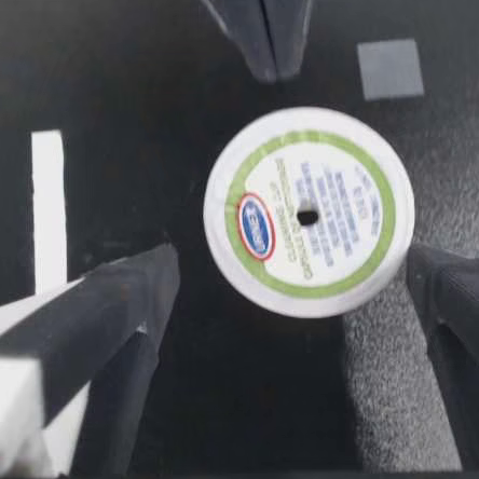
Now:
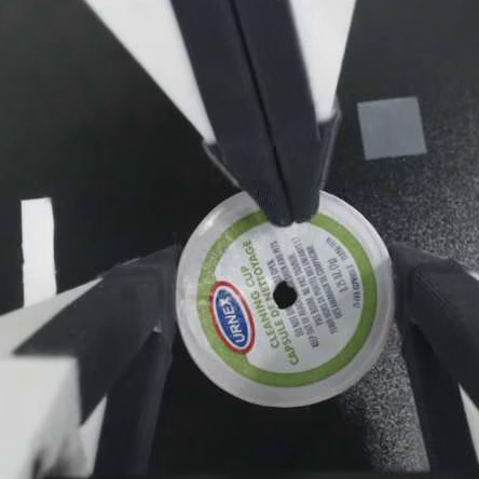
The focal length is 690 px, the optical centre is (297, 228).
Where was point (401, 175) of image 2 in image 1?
[399, 114]
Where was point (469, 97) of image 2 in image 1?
[466, 41]
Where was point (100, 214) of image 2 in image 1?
[108, 147]
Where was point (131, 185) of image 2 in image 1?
[137, 120]
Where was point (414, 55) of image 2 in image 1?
[413, 0]
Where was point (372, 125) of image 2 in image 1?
[372, 66]
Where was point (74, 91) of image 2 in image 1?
[83, 30]
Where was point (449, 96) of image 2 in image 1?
[446, 39]
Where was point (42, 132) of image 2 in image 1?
[52, 68]
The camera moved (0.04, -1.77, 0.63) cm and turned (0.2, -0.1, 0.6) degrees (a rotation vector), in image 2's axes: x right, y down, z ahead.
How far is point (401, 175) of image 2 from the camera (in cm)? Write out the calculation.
Same point in image 1: (399, 114)
Lens distortion: small
Corrected for the turn = (399, 114) rotated by (-0.2, 0.1, -0.6) degrees = (399, 115)
Disparity in y = 115 − 175 = -60 px
Pixels from centre = 115 − 228 = -113 px
Depth = (focal length × move down − pixels from centre × move ahead) / disparity = (690 × (-1.77) − (-113) × 0.63) / (-60) = (-1221.3 − (-71.19)) / (-60) = -1150.11 / (-60) = 19.2 cm
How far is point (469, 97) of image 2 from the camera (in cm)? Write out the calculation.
Same point in image 1: (466, 41)
Lens distortion: small
Corrected for the turn = (466, 41) rotated by (-0.2, 0.1, -0.6) degrees = (465, 42)
Disparity in y = 42 − 97 = -55 px
Pixels from centre = 42 − 228 = -186 px
Depth = (focal length × move down − pixels from centre × move ahead) / disparity = (690 × (-1.77) − (-186) × 0.63) / (-55) = (-1221.3 − (-117.18)) / (-55) = -1104.12 / (-55) = 20.1 cm
